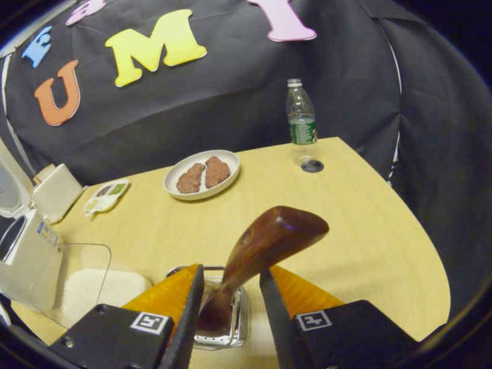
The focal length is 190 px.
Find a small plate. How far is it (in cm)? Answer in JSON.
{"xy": [227, 157], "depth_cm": 51.6}
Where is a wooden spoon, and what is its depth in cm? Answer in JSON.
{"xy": [286, 229], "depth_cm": 7.8}
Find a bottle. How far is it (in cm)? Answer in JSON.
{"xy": [300, 109], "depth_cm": 34.5}
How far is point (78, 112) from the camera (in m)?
0.560
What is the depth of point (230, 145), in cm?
66.3
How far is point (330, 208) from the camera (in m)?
0.301
